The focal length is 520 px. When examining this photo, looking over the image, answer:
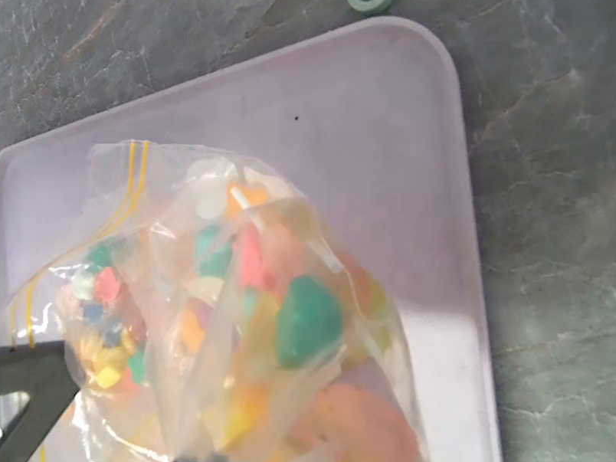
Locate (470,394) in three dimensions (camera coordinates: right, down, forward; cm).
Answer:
(6.2, 6.1, 23.5)

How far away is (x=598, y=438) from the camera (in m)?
0.22

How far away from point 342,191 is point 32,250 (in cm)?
27.1

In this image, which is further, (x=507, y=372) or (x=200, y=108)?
(x=200, y=108)

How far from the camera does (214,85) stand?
28.5cm

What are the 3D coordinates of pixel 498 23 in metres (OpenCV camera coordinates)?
(0.072, -0.078, 0.224)

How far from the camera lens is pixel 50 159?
360 mm

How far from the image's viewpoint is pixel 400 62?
23.6 cm

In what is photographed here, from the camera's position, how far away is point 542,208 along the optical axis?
0.729 feet

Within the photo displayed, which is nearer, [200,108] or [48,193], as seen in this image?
[200,108]

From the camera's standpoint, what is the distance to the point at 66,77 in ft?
1.17

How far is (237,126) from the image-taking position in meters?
0.28

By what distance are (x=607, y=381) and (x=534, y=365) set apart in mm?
22

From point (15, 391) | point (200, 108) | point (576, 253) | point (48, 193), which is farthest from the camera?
point (48, 193)

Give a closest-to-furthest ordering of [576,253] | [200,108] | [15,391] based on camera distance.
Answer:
[15,391], [576,253], [200,108]

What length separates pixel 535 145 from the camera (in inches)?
8.72

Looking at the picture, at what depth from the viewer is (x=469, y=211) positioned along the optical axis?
22.9cm

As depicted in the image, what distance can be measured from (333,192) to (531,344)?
97 mm

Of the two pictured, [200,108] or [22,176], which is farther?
[22,176]

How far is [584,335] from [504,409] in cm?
4.0

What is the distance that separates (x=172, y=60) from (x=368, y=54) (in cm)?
13.0

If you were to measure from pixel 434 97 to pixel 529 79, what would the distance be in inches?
1.32

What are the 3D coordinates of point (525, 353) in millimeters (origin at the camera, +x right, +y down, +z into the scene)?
(79, 43, 226)
